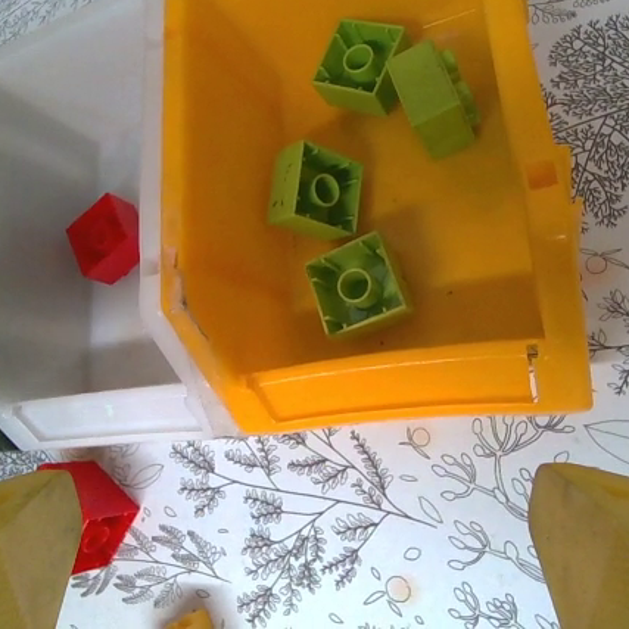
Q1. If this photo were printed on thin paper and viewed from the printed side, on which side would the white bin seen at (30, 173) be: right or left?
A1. left

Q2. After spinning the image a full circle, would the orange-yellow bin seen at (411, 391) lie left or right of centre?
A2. right

